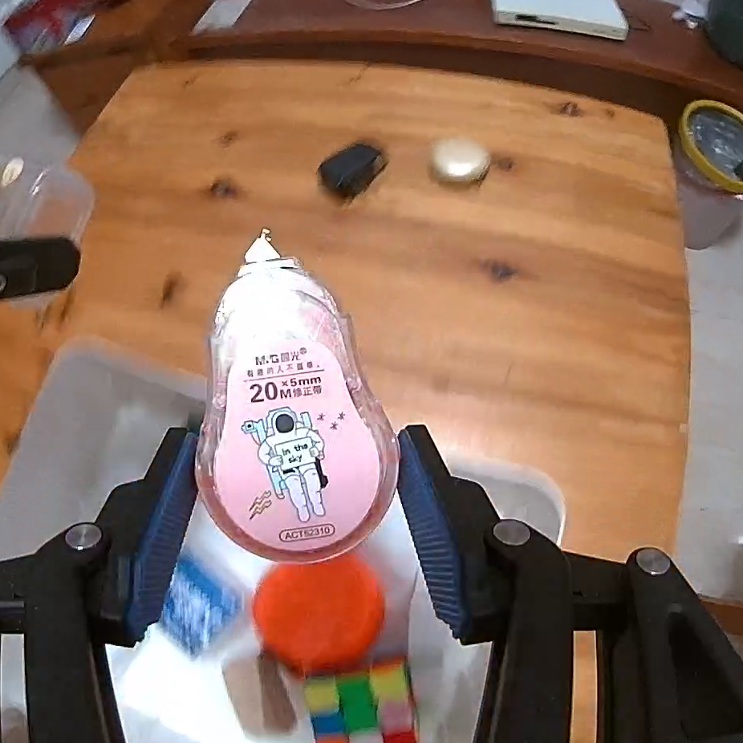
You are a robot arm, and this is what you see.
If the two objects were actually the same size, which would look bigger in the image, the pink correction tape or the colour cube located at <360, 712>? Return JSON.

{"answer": "the pink correction tape"}

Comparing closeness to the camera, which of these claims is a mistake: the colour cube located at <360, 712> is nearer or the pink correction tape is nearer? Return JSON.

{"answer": "the colour cube is nearer"}

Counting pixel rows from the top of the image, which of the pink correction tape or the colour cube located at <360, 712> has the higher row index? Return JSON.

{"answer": "the colour cube"}

